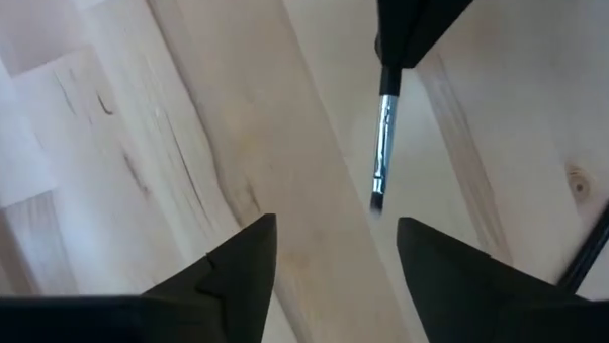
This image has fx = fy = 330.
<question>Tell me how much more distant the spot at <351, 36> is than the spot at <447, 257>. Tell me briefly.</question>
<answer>by 2.5 in</answer>
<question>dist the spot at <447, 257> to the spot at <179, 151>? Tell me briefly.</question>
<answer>Close to 4.8 in.</answer>
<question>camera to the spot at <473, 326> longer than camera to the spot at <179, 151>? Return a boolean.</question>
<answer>False</answer>
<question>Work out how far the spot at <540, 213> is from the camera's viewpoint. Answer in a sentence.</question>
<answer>I'd say 5.6 in.</answer>
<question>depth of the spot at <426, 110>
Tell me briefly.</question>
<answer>5.5 in from the camera.</answer>
